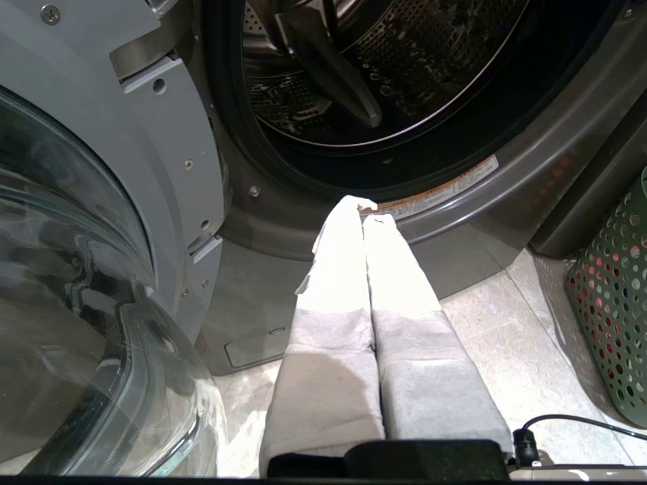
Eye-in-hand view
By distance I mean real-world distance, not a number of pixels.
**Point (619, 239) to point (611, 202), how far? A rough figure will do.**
~10 cm

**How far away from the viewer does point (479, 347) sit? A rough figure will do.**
~84 cm

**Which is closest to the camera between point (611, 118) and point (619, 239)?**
Point (611, 118)

